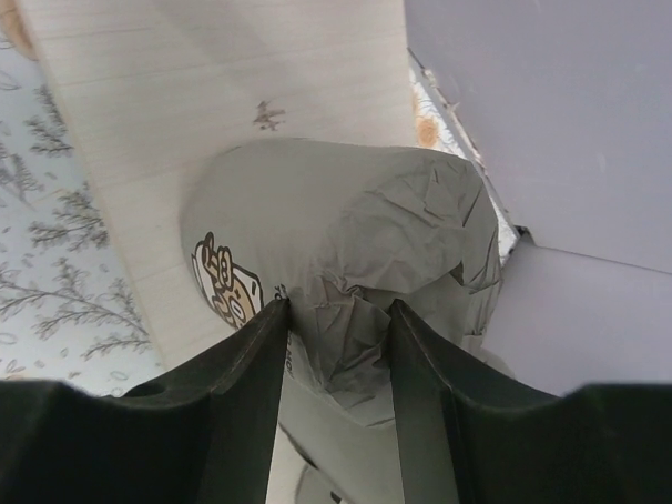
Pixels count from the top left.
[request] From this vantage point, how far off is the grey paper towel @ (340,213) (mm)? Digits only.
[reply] 133
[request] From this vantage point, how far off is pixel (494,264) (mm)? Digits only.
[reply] 172
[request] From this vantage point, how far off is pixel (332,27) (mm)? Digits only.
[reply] 238
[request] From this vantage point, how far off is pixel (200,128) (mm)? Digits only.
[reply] 208
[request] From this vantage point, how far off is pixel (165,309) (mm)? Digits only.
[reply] 219
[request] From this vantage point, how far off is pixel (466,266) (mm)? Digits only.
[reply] 158
